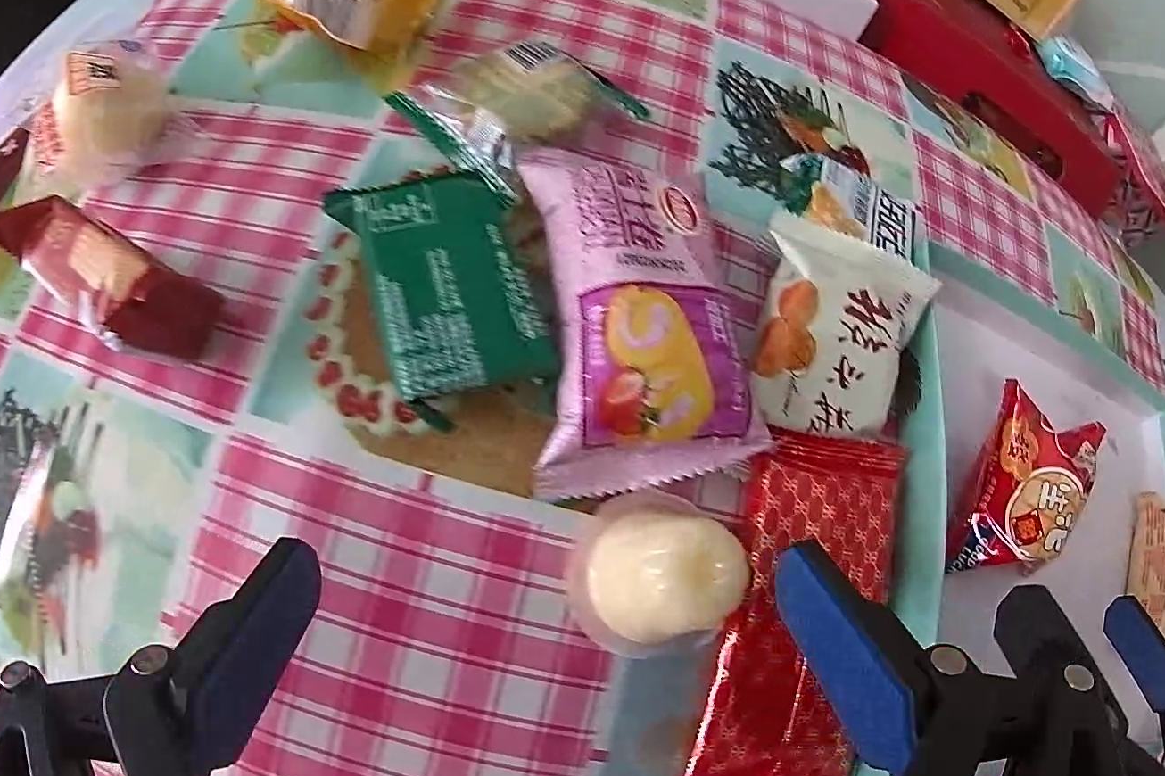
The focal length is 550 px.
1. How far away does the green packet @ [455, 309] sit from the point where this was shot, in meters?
0.138 m
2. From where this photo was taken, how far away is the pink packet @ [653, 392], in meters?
0.131 m
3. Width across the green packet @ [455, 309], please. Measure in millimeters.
40 mm
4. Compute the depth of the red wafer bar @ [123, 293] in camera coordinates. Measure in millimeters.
108 mm
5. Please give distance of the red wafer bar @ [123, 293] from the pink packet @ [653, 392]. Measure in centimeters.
13.8 cm
